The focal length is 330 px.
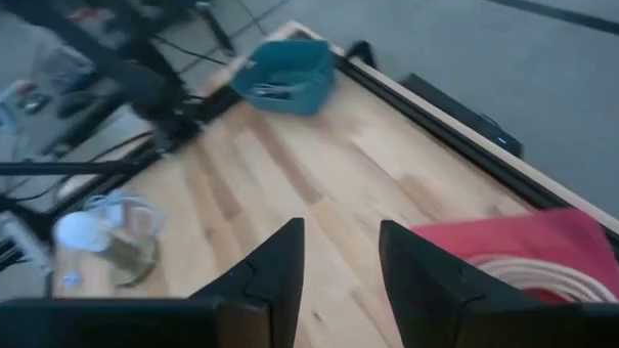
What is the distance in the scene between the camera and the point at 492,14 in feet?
6.45

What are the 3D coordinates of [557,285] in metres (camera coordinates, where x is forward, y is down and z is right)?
(0.319, 0.109, 0.242)

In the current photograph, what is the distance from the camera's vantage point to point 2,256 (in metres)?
0.74

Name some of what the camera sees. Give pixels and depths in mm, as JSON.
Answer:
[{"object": "teal bin", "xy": [289, 81], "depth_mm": 735}]

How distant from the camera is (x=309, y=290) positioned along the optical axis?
0.46 metres

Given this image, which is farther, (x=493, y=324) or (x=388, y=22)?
(x=388, y=22)

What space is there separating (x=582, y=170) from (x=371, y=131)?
3.813 ft

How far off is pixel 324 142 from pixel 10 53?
4252mm

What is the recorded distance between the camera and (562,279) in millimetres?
311

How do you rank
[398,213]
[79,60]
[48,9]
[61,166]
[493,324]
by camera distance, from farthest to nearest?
[79,60] → [61,166] → [48,9] → [398,213] → [493,324]

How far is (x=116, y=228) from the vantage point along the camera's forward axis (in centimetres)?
67.1

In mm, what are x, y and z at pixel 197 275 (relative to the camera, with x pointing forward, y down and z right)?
(537, 165, -181)

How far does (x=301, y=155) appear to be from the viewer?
60.9cm

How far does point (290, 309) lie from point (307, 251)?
42.1 centimetres

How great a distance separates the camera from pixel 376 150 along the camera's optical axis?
21.68 inches

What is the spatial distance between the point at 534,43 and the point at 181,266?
2.00 metres

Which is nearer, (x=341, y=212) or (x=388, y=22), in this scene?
(x=341, y=212)

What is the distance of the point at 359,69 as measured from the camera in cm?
66.9
